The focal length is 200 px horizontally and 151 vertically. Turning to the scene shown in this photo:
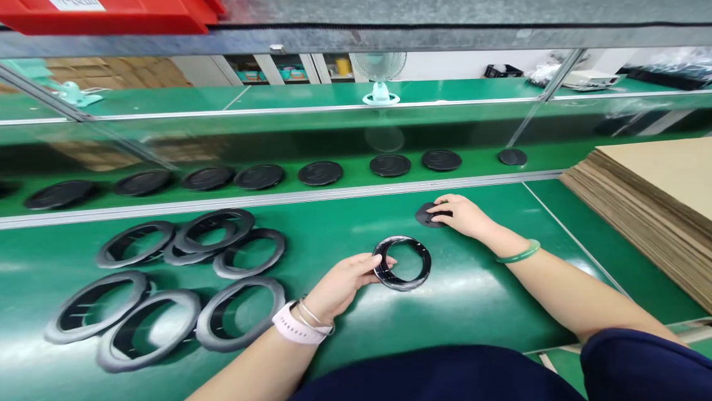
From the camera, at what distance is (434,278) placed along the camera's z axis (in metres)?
0.345

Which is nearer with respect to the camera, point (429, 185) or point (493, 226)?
point (493, 226)

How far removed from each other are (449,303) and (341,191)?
0.358 m

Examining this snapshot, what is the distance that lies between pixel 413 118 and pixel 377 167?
0.683 m

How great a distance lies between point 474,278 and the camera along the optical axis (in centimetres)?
32.5

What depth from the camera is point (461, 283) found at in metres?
0.328

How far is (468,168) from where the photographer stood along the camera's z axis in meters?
0.510

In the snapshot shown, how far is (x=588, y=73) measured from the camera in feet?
2.285

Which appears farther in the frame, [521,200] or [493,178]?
[493,178]

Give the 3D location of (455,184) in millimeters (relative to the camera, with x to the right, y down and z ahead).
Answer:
(268, -58, 477)

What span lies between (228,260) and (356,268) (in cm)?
28.7

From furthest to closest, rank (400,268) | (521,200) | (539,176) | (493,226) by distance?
1. (539,176)
2. (521,200)
3. (400,268)
4. (493,226)

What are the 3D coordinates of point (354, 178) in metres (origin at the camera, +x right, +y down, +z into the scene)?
(0.000, -0.081, 0.535)

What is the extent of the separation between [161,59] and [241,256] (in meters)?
1.918

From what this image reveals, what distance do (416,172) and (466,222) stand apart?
250mm

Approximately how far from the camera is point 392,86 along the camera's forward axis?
1.764 m

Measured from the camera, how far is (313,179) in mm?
551

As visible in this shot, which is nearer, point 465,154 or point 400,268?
point 400,268

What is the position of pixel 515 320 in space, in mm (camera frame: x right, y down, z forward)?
(249, 250, 273)

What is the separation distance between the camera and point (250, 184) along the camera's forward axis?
0.586 meters

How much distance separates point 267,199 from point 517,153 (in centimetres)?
70.1

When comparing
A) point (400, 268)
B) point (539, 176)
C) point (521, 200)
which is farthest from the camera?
point (539, 176)

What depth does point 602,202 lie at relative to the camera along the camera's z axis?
33.4 cm
